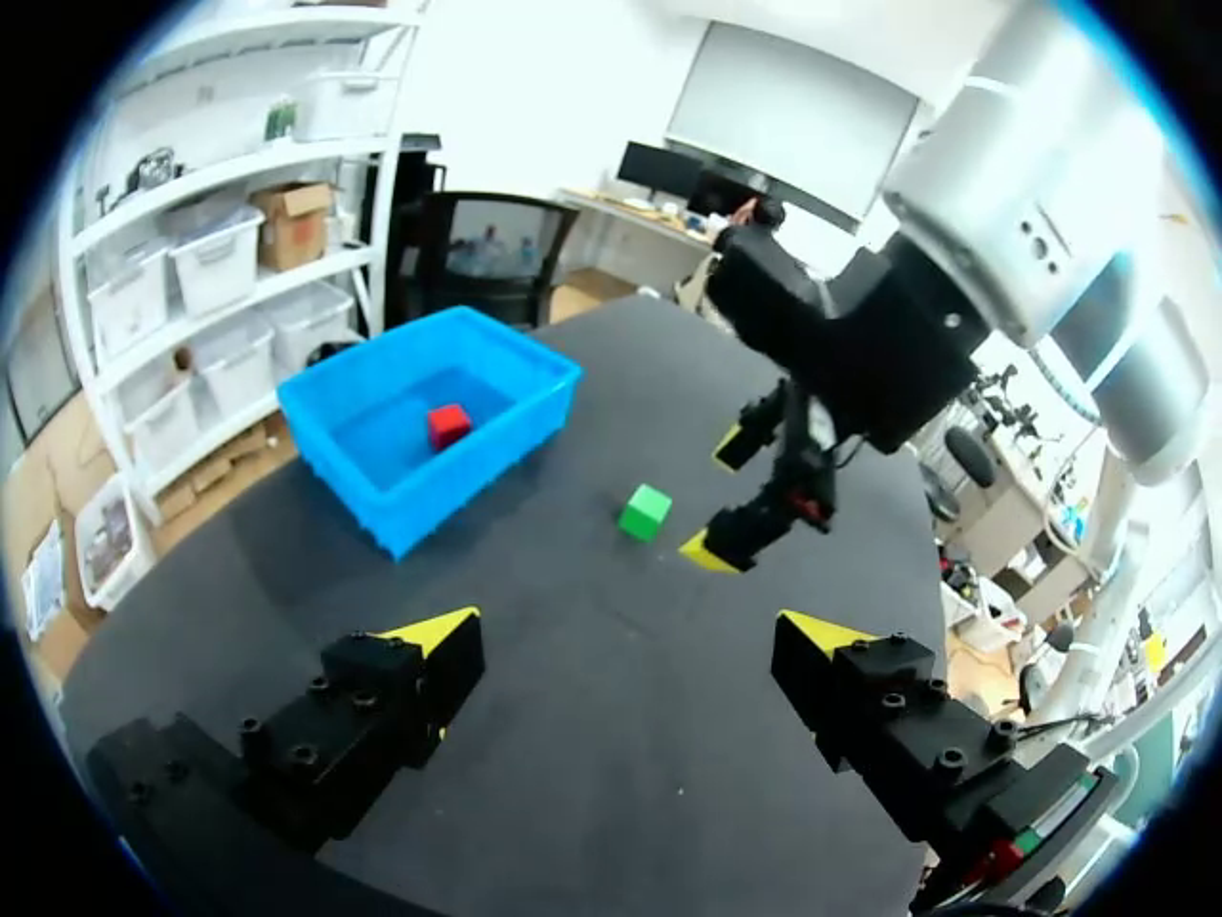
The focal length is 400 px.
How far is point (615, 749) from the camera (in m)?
0.203
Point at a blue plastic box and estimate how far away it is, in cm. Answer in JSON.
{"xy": [358, 409], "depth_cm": 31.6}
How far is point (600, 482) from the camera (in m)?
0.369
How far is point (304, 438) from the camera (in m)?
0.235
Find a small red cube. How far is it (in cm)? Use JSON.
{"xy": [447, 421], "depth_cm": 31.5}
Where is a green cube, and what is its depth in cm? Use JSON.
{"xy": [642, 516], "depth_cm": 32.1}
